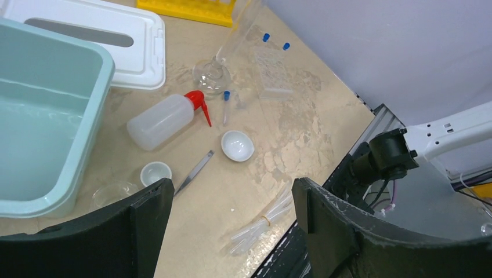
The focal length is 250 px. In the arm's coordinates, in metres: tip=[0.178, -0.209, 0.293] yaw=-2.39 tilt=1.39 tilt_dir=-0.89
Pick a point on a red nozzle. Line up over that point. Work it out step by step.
Red nozzle: at (195, 95)
Where the gripper would land: (176, 248)
Gap right in the image ≈ -0.008 m, ignoring height (the point only appears right of the landing spot because of the viewpoint)
Gap up in the image ≈ 0.257 m
Image right, in the arm's axes = (cos(yaw), sin(yaw)) = (cos(-2.39), sin(-2.39)) = (-0.731, -0.683)
Image up, in the arm's axes = (-sin(yaw), cos(yaw)) = (0.683, -0.731)
Move = gap right × image right + gap up × image up = -0.008 × (-0.731, -0.683) + 0.257 × (0.683, -0.731) = (0.181, -0.182) m
Target = tip + move = (0.178, -0.209) + (0.181, -0.182) = (0.359, -0.391) m
Distance to move = √(0.181² + (-0.182)²) = 0.257 m
Lined up to begin with (within 0.02 m)? 0.257 ≥ 0.02, so no
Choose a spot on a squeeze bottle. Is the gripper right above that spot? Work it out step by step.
Squeeze bottle: at (152, 127)
Where the gripper would land: (176, 248)
Gap right in the image ≈ -0.067 m
Gap up in the image ≈ 0.168 m
Image right, in the arm's axes = (cos(yaw), sin(yaw)) = (cos(-2.39), sin(-2.39)) = (-0.731, -0.683)
Image up, in the arm's axes = (-sin(yaw), cos(yaw)) = (0.683, -0.731)
Move = gap right × image right + gap up × image up = -0.067 × (-0.731, -0.683) + 0.168 × (0.683, -0.731) = (0.164, -0.077) m
Target = tip + move = (0.178, -0.209) + (0.164, -0.077) = (0.342, -0.286) m
Distance to move = √(0.164² + (-0.077)²) = 0.181 m
Lined up (within 0.02 m)? 0.181 ≥ 0.02, so no
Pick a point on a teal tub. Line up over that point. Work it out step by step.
Teal tub: at (57, 68)
Where the gripper would land: (176, 248)
Gap right in the image ≈ -0.199 m
Gap up in the image ≈ 0.201 m
Image right, in the arm's axes = (cos(yaw), sin(yaw)) = (cos(-2.39), sin(-2.39)) = (-0.731, -0.683)
Image up, in the arm's axes = (-sin(yaw), cos(yaw)) = (0.683, -0.731)
Move = gap right × image right + gap up × image up = -0.199 × (-0.731, -0.683) + 0.201 × (0.683, -0.731) = (0.283, -0.011) m
Target = tip + move = (0.178, -0.209) + (0.283, -0.011) = (0.461, -0.220) m
Distance to move = √(0.283² + (-0.011)²) = 0.283 m
Lined up to begin with (within 0.02 m)? 0.283 ≥ 0.02, so no
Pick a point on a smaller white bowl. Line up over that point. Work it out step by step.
Smaller white bowl: at (236, 143)
Where the gripper would land: (176, 248)
Gap right in the image ≈ 0.085 m
Gap up in the image ≈ 0.192 m
Image right, in the arm's axes = (cos(yaw), sin(yaw)) = (cos(-2.39), sin(-2.39)) = (-0.731, -0.683)
Image up, in the arm's axes = (-sin(yaw), cos(yaw)) = (0.683, -0.731)
Move = gap right × image right + gap up × image up = 0.085 × (-0.731, -0.683) + 0.192 × (0.683, -0.731) = (0.069, -0.198) m
Target = tip + move = (0.178, -0.209) + (0.069, -0.198) = (0.247, -0.407) m
Distance to move = √(0.069² + (-0.198)²) = 0.210 m
Lined up to begin with (within 0.02 m)? 0.210 ≥ 0.02, so no
